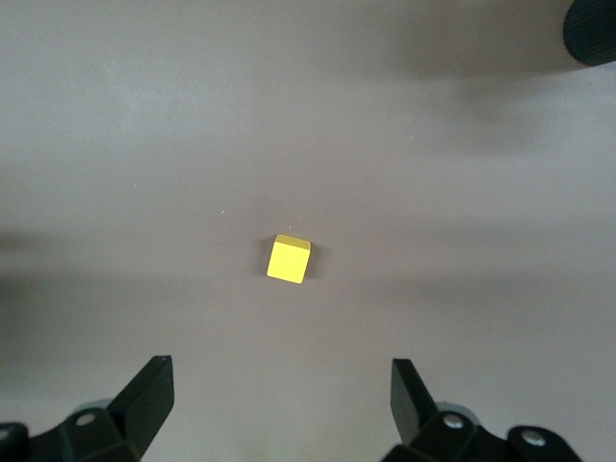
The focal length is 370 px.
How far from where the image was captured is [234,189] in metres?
0.532

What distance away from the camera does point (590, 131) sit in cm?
50.6

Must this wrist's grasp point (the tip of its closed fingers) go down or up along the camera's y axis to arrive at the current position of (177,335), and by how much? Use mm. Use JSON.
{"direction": "down", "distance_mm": 102}

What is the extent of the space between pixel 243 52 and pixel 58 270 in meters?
0.426

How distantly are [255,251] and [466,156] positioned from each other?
0.328m

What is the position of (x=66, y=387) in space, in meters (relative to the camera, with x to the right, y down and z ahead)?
(-0.401, 0.255, 0.607)

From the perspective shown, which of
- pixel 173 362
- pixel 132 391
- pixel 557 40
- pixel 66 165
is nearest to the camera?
pixel 132 391

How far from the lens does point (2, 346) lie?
1.945 ft

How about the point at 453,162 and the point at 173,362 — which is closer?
the point at 453,162

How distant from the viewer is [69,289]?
0.569 m

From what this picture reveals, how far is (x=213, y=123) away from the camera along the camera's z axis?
513 mm

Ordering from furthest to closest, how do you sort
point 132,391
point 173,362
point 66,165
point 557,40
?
point 173,362 > point 66,165 > point 557,40 > point 132,391

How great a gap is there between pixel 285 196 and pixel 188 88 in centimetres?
19.7

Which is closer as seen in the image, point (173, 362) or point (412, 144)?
point (412, 144)

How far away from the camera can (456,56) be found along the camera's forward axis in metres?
0.489

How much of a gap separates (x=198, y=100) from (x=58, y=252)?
12.39 inches

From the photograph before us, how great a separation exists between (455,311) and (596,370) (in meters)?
0.250

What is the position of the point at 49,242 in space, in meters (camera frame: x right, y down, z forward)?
(-0.391, 0.014, 0.554)

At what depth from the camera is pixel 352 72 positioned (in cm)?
49.5

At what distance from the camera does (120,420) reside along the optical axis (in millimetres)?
113

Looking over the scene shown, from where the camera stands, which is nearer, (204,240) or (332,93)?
(332,93)

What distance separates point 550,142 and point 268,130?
1.279 ft

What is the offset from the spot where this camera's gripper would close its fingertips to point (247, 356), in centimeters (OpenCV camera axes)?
(-8.8, 13.7, 42.4)

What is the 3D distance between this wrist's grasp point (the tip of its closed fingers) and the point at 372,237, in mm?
396

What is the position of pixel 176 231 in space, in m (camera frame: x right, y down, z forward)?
(-0.197, -0.002, 0.547)

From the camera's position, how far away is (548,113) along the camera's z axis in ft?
1.646

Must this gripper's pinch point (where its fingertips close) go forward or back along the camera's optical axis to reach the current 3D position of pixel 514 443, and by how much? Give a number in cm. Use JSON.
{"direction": "back", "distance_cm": 6.9}
